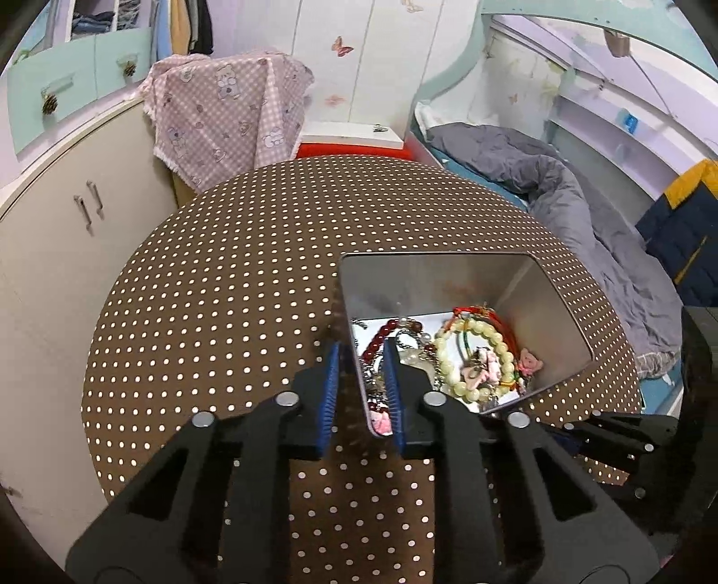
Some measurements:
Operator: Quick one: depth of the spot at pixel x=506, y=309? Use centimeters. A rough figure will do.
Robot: 20 cm
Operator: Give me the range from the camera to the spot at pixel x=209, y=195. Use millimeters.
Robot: 274 mm
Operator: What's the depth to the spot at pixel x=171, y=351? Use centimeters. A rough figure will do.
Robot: 15 cm
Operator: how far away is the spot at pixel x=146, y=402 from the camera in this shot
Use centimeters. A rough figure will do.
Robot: 12 cm
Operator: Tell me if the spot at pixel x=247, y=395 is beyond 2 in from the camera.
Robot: yes
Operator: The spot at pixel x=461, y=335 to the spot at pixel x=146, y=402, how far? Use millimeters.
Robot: 222 mm
